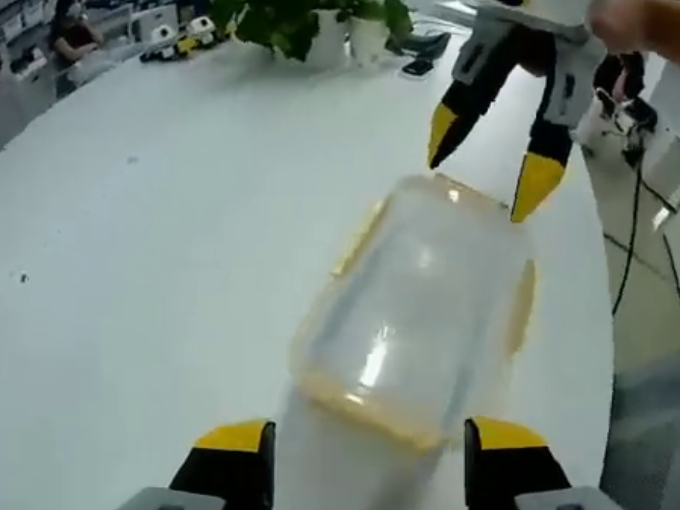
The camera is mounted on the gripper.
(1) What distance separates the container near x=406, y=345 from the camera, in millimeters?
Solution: 230 millimeters or so.
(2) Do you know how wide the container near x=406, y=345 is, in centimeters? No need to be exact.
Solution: The container near x=406, y=345: about 16 centimeters.
